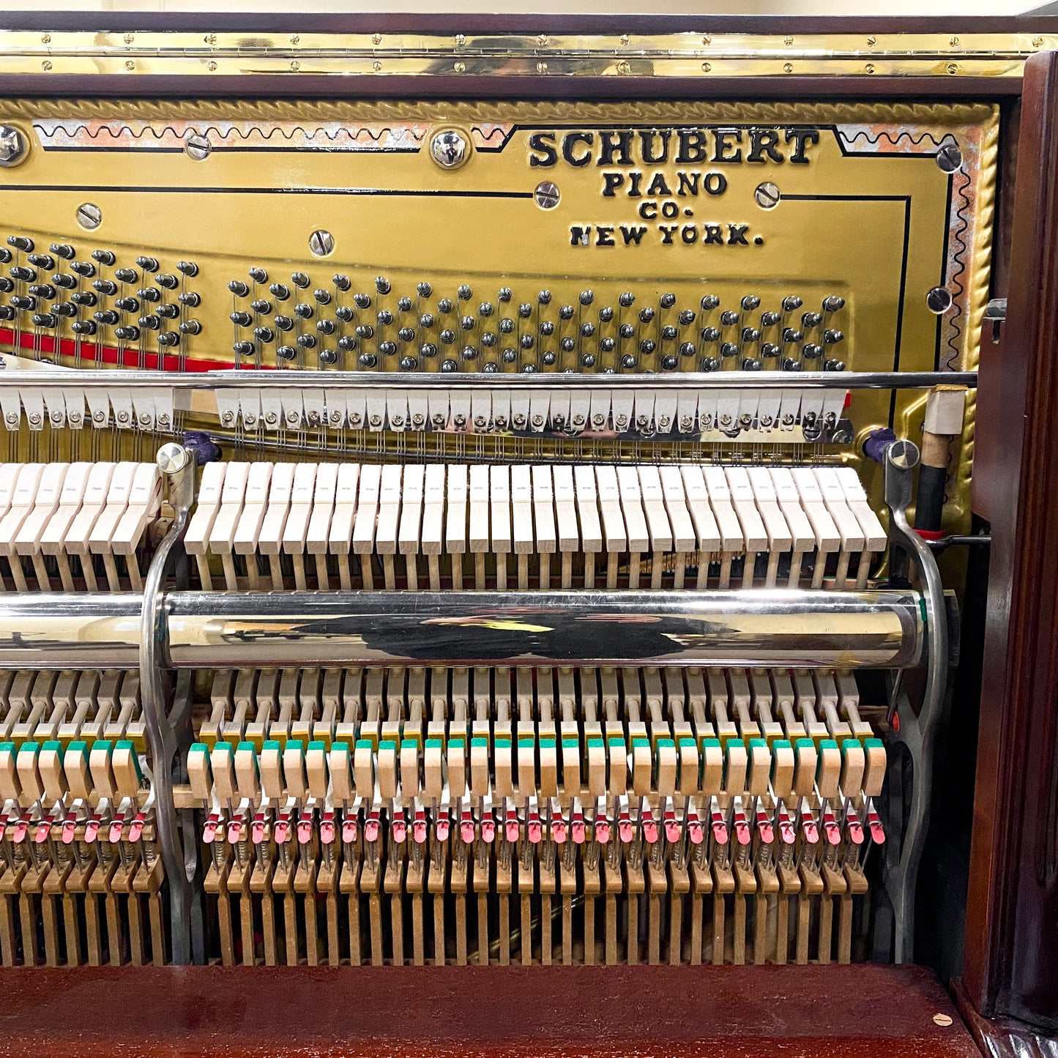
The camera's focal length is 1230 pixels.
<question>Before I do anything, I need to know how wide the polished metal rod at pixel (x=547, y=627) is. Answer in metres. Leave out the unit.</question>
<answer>0.040</answer>
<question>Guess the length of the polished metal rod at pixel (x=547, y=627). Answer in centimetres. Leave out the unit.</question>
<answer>43.7</answer>
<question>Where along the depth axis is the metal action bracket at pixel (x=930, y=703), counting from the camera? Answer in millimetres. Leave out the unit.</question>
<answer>734</answer>
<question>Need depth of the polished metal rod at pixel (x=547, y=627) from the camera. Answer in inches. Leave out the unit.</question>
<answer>28.4</answer>
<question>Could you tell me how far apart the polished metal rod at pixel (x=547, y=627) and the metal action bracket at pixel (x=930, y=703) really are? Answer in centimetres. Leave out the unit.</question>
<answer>23.3</answer>
